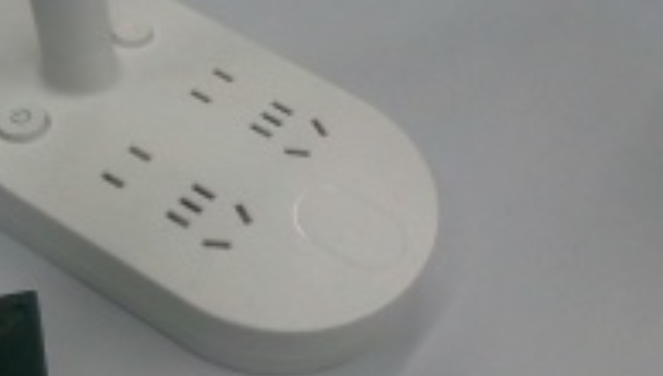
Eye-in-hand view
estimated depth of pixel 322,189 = 0.233 m
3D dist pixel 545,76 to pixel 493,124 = 0.042 m
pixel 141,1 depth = 0.273 m
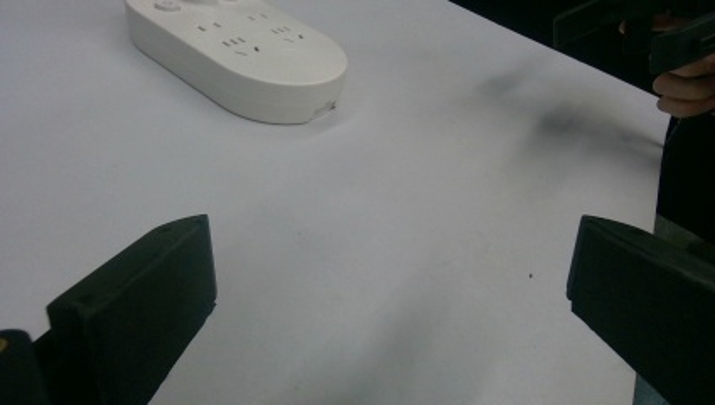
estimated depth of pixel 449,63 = 0.383 m
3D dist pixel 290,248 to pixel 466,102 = 0.232 m
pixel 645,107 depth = 0.440 m
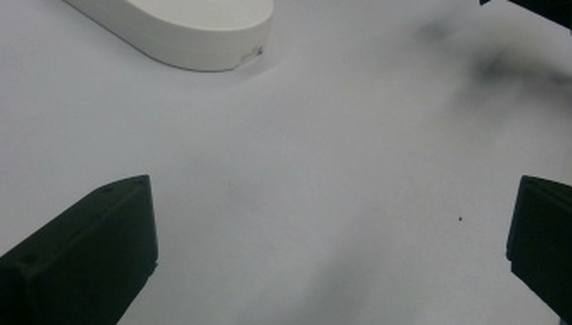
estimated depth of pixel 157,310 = 0.136 m
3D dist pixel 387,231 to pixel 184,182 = 0.104 m
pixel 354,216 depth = 0.186 m
